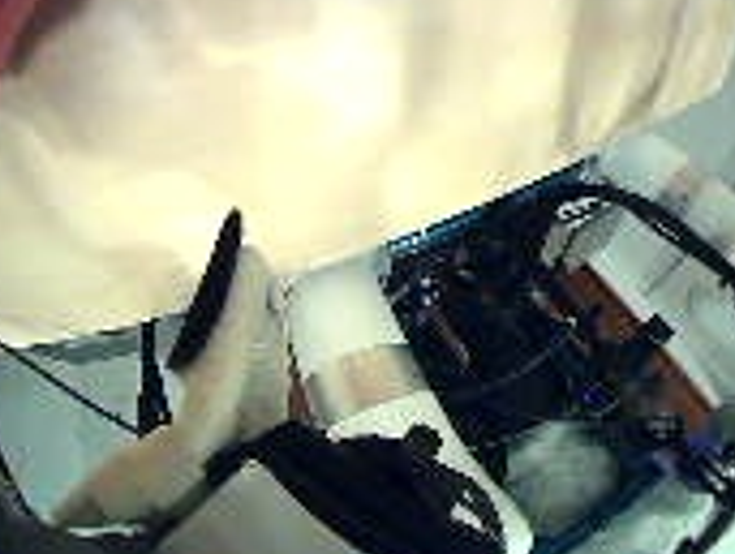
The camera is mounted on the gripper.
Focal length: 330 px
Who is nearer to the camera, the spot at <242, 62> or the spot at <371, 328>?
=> the spot at <242, 62>
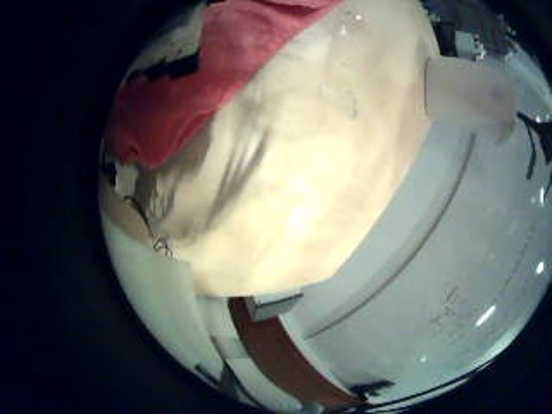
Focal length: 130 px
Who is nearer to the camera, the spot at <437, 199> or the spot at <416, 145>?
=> the spot at <416, 145>
